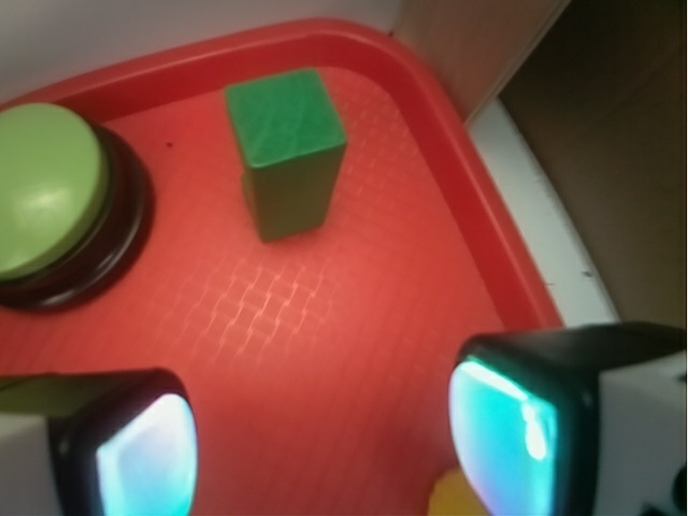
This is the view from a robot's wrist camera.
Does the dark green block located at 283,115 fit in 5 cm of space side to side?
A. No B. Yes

B. Yes

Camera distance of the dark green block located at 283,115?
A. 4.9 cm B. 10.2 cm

B. 10.2 cm

